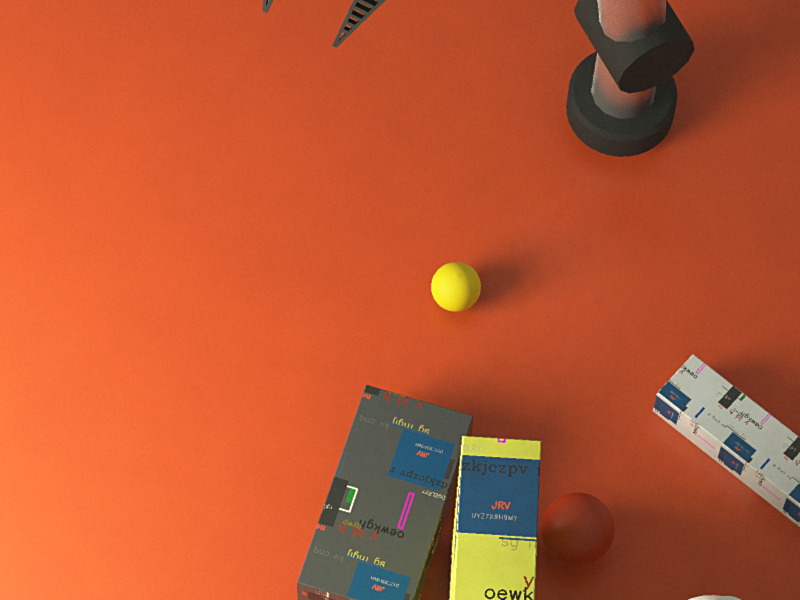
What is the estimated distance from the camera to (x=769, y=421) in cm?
226.3

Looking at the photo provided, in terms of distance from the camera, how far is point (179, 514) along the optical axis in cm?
226.0

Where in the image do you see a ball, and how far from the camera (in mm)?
(456, 286), 2308 mm

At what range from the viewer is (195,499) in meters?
2.266

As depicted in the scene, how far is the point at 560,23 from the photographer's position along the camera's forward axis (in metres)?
2.460

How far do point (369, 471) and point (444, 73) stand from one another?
39.6 centimetres

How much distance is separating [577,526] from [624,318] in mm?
215

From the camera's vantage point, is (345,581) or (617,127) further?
(617,127)

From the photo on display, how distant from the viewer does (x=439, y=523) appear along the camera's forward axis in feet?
7.242

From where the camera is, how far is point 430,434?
2.228 m

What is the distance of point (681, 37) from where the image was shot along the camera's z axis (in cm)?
226.9

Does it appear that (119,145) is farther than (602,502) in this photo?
Yes

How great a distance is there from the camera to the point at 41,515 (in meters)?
2.257

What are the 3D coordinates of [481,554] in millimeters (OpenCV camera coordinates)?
(57, 178, 2021)

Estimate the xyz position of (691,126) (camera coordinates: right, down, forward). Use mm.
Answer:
(243, -145, 2418)

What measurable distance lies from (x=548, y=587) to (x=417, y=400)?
0.579 feet

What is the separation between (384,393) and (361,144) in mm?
260
